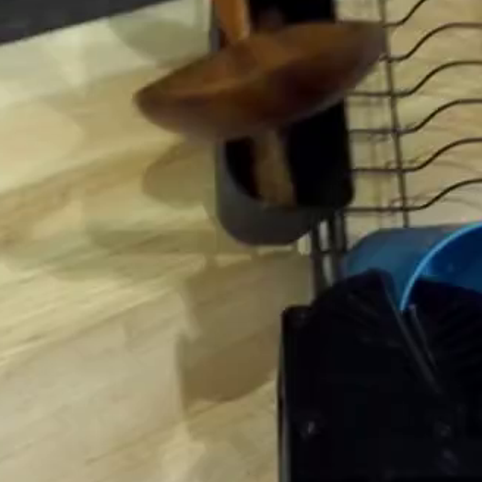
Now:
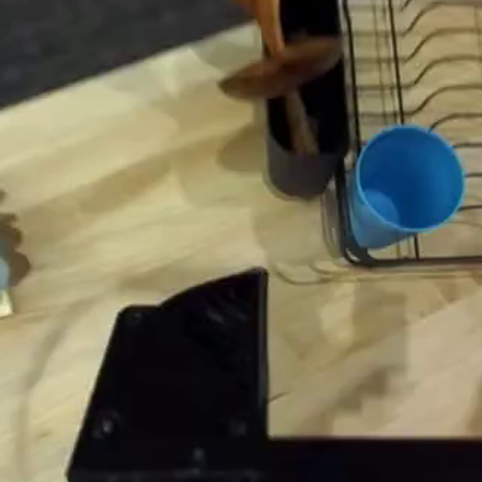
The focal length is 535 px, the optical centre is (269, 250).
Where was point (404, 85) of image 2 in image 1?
[399, 93]
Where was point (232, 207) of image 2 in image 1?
[161, 255]
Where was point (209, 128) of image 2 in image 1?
[130, 139]
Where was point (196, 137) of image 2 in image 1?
[110, 151]
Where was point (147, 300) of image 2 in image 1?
[27, 398]
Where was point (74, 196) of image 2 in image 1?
out of view
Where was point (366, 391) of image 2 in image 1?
out of view
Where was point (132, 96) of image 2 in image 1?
[15, 86]
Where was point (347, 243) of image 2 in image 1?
hidden
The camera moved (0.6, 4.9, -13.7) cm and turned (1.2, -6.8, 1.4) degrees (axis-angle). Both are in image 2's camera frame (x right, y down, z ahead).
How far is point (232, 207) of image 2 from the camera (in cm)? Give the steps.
Match in image 1: (161, 255)
Lens distortion: small
Without the rotation = (161, 255) rotated by (-1.2, 6.8, -1.4) degrees = (226, 268)
Parallax in y = 268 - 207 = 61 px
Pixels from centre = 268 - 250 = 18 px
Depth = (focal length * move down - pixels from centre * move ahead) / parallax = (535 * 4.9 - 18 * (-13.7)) / 61 = (2621.5 - (-246.6)) / 61 = 2868.1 / 61 = 47.0 cm
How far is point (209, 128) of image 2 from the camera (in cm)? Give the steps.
Match in image 1: (130, 139)
Lens distortion: small
Without the rotation = (130, 139) rotated by (-1.2, 6.8, -1.4) degrees = (194, 156)
Parallax in y = 156 - 128 = 28 px
Pixels from centre = 156 - 250 = -94 px
Depth = (focal length * move down - pixels from centre * move ahead) / parallax = (535 * 4.9 - (-94) * (-13.7)) / 28 = (2621.5 - 1287.8) / 28 = 1333.7 / 28 = 47.6 cm
